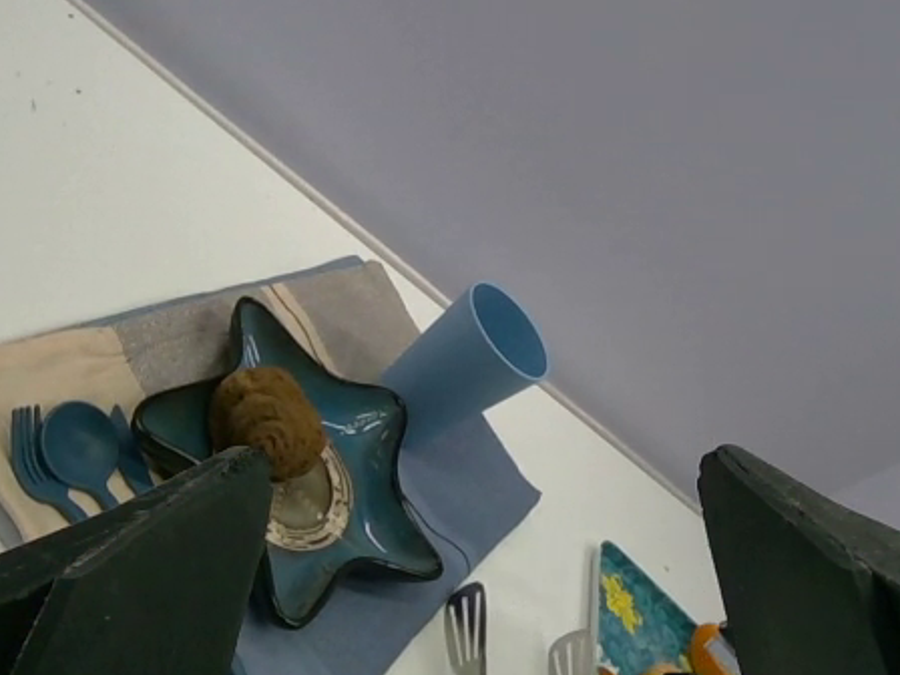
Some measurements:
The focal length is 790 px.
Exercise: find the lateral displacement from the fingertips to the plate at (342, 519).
10.6 centimeters left.
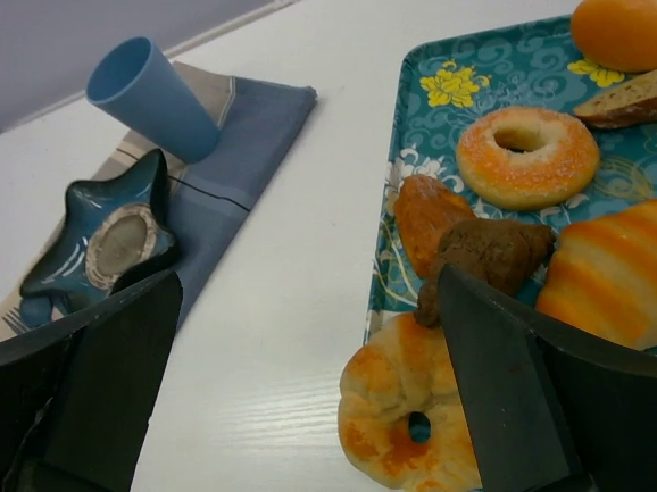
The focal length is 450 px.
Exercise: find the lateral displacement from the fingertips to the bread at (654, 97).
22.6 centimeters right.
